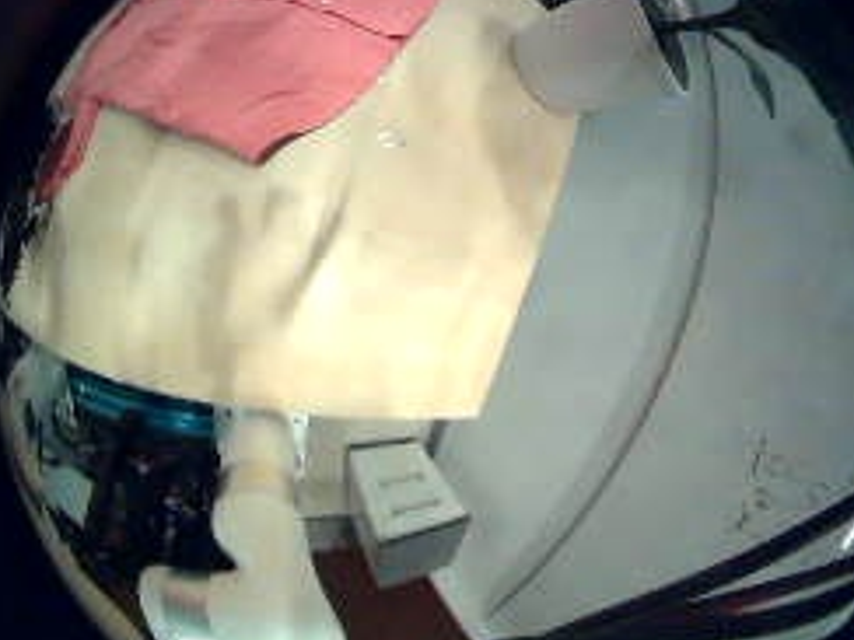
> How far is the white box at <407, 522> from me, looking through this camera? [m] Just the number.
0.831
